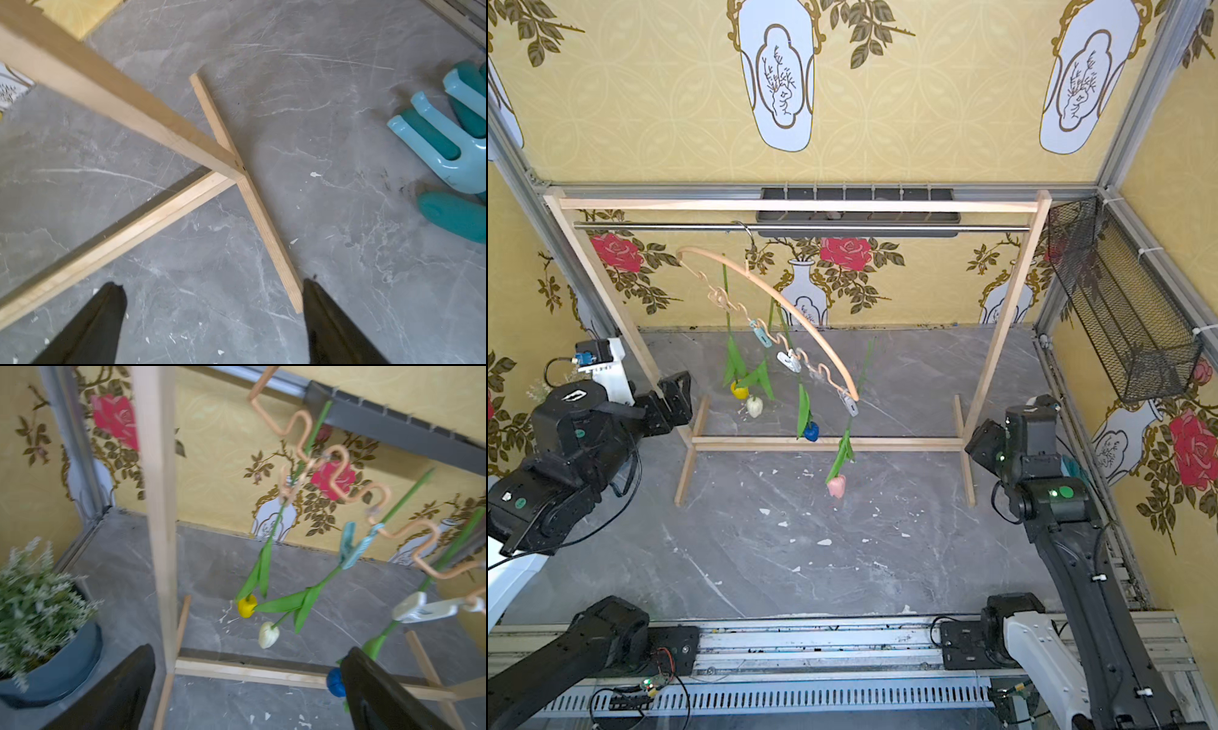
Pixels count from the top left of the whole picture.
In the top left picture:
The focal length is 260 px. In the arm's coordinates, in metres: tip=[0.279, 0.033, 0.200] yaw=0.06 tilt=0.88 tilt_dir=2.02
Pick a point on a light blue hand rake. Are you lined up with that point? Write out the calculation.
Light blue hand rake: pixel (478, 150)
Spot straight below the gripper: (286, 264)
Error right in the image ≈ 0.166 m
Error up in the image ≈ 0.089 m
Image right, in the arm's axes = (cos(yaw), sin(yaw)) = (cos(0.06), sin(0.06)) = (0.998, 0.060)
Image up, in the arm's axes = (-sin(yaw), cos(yaw)) = (-0.060, 0.998)
Move = error right × image right + error up × image up = 0.166 × (0.998, 0.060) + 0.089 × (-0.060, 0.998) = (0.160, 0.099) m
Goal = tip + move = (0.279, 0.033) + (0.160, 0.099) = (0.439, 0.132) m
Distance to move = √(0.160² + 0.099²) = 0.188 m
Lined up (within 0.02 m)? 0.188 ≥ 0.02, so no
